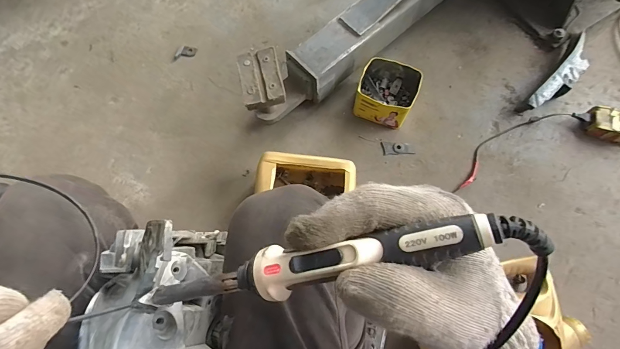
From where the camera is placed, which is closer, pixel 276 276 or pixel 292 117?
pixel 276 276

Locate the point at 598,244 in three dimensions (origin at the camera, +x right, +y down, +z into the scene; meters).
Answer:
(0.642, 0.155, 0.731)

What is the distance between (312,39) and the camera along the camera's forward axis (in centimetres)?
76.7

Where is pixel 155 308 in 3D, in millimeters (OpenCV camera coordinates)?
(-109, 95, 233)

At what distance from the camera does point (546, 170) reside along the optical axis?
30.83 inches

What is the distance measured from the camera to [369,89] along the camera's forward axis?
2.710ft

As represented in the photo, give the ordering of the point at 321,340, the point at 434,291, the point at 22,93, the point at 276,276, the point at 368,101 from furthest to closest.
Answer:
the point at 22,93
the point at 368,101
the point at 321,340
the point at 276,276
the point at 434,291

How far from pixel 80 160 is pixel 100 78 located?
0.226 metres

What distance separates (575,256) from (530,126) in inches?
12.48

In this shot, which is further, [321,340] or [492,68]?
[492,68]

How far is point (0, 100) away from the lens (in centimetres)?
84.2

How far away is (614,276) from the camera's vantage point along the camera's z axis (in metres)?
0.714

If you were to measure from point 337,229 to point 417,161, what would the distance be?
0.678 meters

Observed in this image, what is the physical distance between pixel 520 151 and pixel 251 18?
784 mm

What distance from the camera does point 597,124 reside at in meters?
0.795

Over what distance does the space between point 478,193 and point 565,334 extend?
12.15 inches

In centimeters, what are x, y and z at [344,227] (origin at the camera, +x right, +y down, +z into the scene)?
(1.7, 2.6, 16.3)

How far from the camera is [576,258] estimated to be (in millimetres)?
717

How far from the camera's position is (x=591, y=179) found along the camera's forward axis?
779mm

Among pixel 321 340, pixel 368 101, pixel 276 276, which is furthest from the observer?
pixel 368 101

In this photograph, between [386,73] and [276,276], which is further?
[386,73]

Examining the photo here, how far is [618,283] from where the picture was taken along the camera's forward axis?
27.78 inches

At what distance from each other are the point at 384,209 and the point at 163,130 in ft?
2.545
